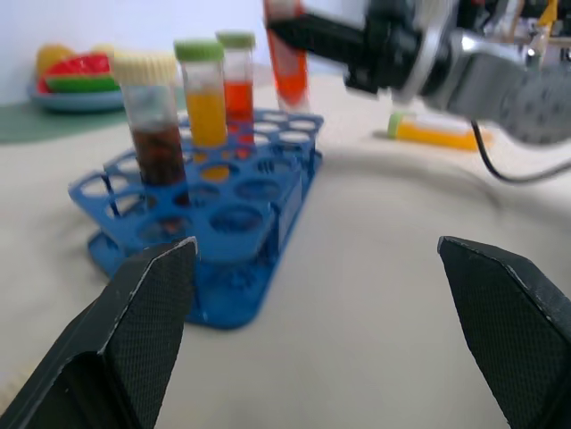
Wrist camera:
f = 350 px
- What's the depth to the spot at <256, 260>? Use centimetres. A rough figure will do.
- About 22 centimetres.
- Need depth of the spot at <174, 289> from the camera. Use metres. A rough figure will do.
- Somewhere near 0.09 metres.
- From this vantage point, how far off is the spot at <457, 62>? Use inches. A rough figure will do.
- 11 inches.
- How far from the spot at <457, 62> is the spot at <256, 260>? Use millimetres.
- Looks like 215 millimetres.
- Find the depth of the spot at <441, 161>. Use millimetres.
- 381 millimetres from the camera.
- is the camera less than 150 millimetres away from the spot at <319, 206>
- nope
